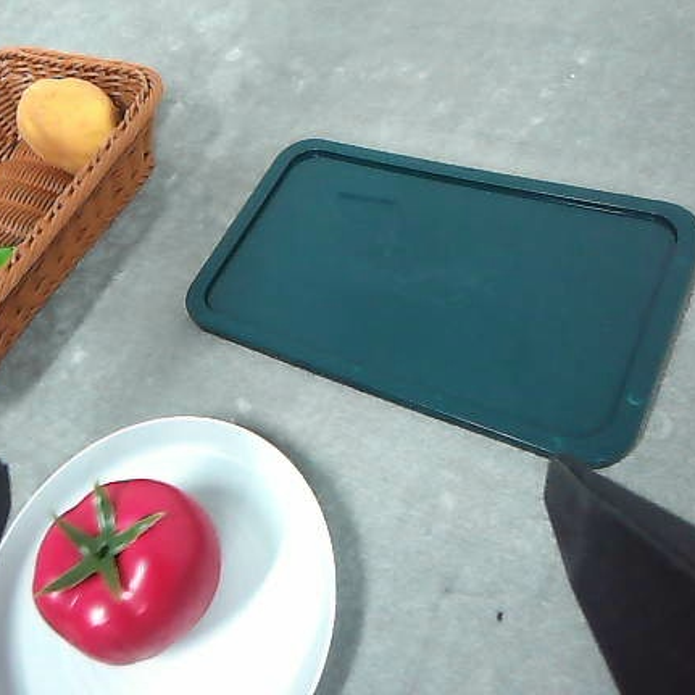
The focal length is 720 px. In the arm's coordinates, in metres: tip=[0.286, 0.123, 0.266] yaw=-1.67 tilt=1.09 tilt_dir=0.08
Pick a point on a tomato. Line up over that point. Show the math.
Tomato: pixel (129, 561)
Where the gripper would land: below the image
Offset right in the image ≈ -0.124 m
Offset up in the image ≈ 0.060 m
Image right, in the arm's axes = (cos(yaw), sin(yaw)) = (cos(-1.67), sin(-1.67)) = (-0.099, -0.995)
Image up, in the arm's axes = (-sin(yaw), cos(yaw)) = (0.995, -0.099)
Move = offset right × image right + offset up × image up = -0.124 × (-0.099, -0.995) + 0.060 × (0.995, -0.099) = (0.072, 0.117) m
New position = tip + move = (0.286, 0.123) + (0.072, 0.117) = (0.358, 0.240) m
Distance to move = √(0.072² + 0.117²) = 0.137 m
Already lined up (within 0.02 m)? 0.137 ≥ 0.02, so no
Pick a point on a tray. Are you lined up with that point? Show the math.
Tray: pixel (510, 307)
Where the gripper would land: below the image
Offset right in the image ≈ 0.060 m
Offset up in the image ≈ 0.198 m
Image right, in the arm's axes = (cos(yaw), sin(yaw)) = (cos(-1.67), sin(-1.67)) = (-0.099, -0.995)
Image up, in the arm's axes = (-sin(yaw), cos(yaw)) = (0.995, -0.099)
Move = offset right × image right + offset up × image up = 0.060 × (-0.099, -0.995) + 0.198 × (0.995, -0.099) = (0.191, -0.079) m
New position = tip + move = (0.286, 0.123) + (0.191, -0.079) = (0.477, 0.044) m
Distance to move = √(0.191² + (-0.079)²) = 0.207 m
Lined up (within 0.02 m)? 0.207 ≥ 0.02, so no
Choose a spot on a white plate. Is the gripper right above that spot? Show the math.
White plate: pixel (262, 637)
Where the gripper would land: below the image
Offset right in the image ≈ -0.083 m
Offset up in the image ≈ 0.041 m
Image right, in the arm's axes = (cos(yaw), sin(yaw)) = (cos(-1.67), sin(-1.67)) = (-0.099, -0.995)
Image up, in the arm's axes = (-sin(yaw), cos(yaw)) = (0.995, -0.099)
Move = offset right × image right + offset up × image up = -0.083 × (-0.099, -0.995) + 0.041 × (0.995, -0.099) = (0.049, 0.079) m
New position = tip + move = (0.286, 0.123) + (0.049, 0.079) = (0.335, 0.202) m
Distance to move = √(0.049² + 0.079²) = 0.093 m
Lined up (within 0.02 m)? 0.093 ≥ 0.02, so no
